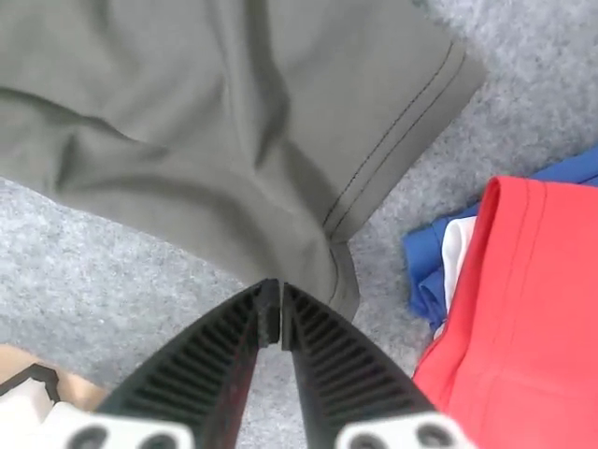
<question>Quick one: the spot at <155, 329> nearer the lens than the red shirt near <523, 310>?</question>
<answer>No.</answer>
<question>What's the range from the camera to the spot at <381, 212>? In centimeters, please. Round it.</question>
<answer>Roughly 22 cm.</answer>
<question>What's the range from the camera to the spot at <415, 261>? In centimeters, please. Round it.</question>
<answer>It's roughly 21 cm from the lens.</answer>
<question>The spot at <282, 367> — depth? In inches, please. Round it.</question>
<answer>10 in or so.</answer>
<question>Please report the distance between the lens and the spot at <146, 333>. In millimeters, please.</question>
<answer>I'd estimate 238 mm.</answer>
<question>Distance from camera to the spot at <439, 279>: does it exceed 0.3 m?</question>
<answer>No.</answer>
